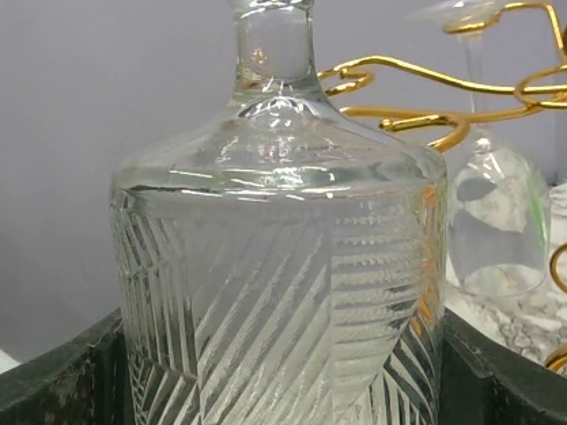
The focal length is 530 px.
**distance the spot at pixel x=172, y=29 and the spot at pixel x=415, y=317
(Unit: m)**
0.597 m

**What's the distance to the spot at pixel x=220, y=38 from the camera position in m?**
0.645 m

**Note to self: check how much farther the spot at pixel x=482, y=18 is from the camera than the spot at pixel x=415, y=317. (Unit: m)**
0.191 m

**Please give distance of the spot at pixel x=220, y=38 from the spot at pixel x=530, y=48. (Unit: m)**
0.472 m

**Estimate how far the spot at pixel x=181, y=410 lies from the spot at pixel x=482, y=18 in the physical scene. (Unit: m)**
0.269 m

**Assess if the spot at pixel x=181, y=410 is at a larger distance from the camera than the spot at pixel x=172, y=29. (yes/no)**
no

